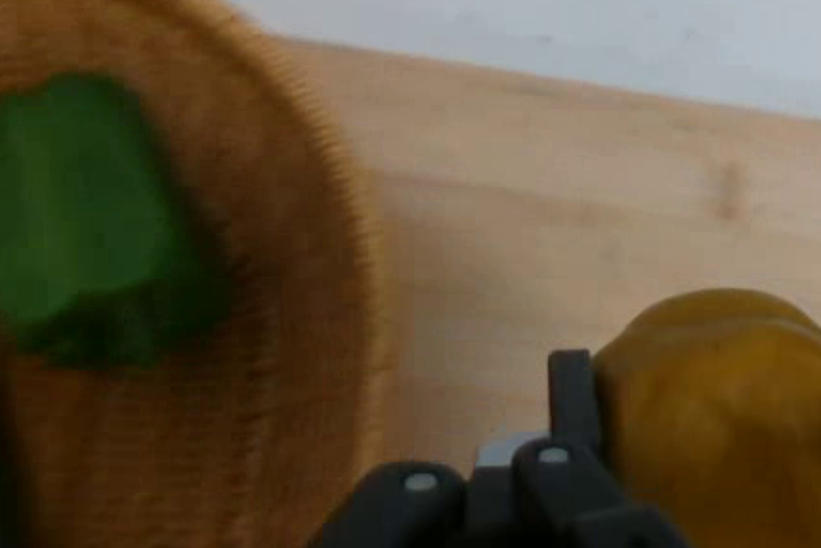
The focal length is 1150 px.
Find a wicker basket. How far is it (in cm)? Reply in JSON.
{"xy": [289, 394], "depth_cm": 37.7}
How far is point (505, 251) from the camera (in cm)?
38.9
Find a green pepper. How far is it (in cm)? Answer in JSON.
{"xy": [79, 222], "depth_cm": 33.8}
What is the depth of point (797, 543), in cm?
16.7
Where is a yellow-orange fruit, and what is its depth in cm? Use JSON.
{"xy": [747, 442], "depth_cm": 17.1}
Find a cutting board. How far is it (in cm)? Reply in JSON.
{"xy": [690, 222], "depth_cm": 39.3}
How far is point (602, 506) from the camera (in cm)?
13.2
